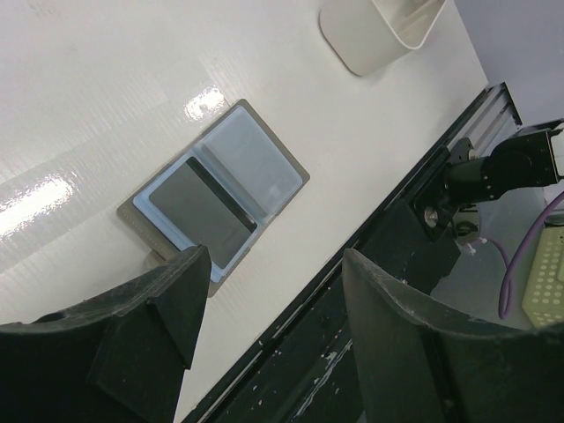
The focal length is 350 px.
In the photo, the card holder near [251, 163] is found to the left of the gripper.
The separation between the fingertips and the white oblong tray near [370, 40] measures thirty-three centimetres.
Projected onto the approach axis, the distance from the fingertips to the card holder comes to fifteen centimetres.
